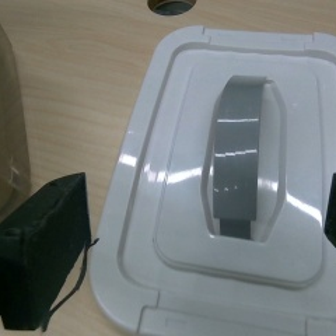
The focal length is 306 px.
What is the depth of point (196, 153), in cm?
22.0
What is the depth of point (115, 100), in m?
0.25
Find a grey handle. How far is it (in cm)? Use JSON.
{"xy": [244, 164], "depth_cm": 16.8}
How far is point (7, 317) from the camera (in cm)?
6.6
